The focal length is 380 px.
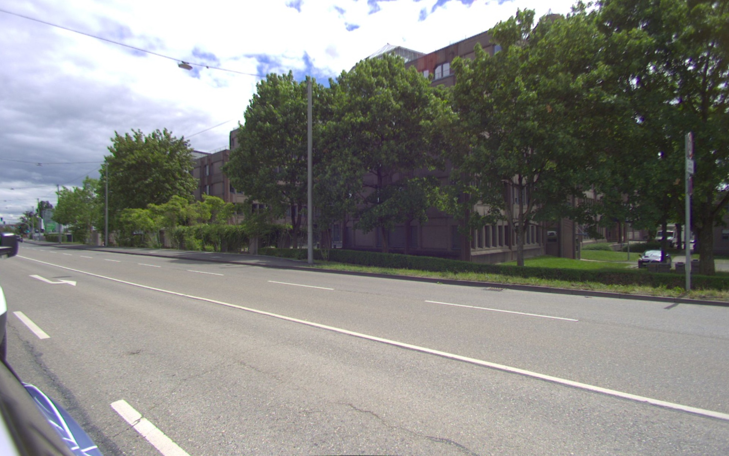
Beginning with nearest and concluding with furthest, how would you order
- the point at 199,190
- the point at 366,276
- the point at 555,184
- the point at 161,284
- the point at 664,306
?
the point at 664,306 < the point at 161,284 < the point at 366,276 < the point at 555,184 < the point at 199,190

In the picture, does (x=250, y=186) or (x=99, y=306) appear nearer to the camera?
(x=99, y=306)

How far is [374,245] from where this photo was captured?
33.5 m

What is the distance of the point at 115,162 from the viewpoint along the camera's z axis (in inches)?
1884

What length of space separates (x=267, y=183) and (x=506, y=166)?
1460 cm

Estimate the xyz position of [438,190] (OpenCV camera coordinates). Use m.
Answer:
(4.47, -1.96, 21.28)

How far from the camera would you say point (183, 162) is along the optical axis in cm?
4886

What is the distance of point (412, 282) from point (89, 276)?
12.0m

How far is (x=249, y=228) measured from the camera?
2738cm

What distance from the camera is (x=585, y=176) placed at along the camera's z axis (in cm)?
1446

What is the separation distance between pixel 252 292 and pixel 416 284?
196 inches

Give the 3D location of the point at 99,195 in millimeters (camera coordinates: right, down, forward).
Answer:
(-34833, -4110, 50861)

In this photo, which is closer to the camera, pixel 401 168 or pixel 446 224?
pixel 401 168

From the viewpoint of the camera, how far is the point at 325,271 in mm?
15469

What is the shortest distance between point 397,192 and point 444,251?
10.3 meters

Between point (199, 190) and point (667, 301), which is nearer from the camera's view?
point (667, 301)

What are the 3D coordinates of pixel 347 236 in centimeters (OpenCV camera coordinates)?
(-105, 87, 3616)

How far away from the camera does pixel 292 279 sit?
13.1 m

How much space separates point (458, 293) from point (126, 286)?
9658 millimetres

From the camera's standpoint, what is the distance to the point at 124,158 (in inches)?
1786

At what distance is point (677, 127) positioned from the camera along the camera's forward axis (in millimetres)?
14193

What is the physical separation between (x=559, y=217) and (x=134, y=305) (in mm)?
15043

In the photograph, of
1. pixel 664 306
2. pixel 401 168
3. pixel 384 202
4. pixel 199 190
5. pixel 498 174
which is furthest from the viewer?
pixel 199 190
